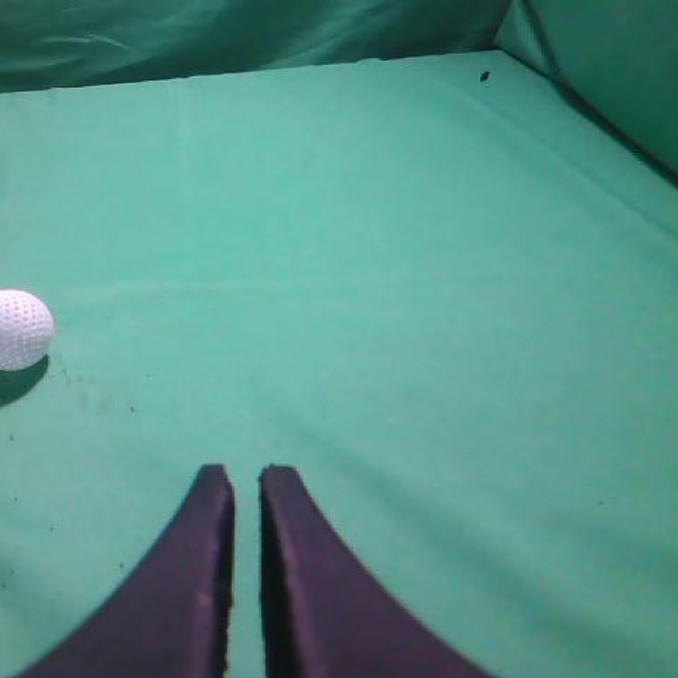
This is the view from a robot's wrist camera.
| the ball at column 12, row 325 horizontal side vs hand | left |
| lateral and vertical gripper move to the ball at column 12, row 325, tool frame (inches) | left: 4.0; down: 2.5 |
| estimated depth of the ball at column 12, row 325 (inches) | 12.6 |
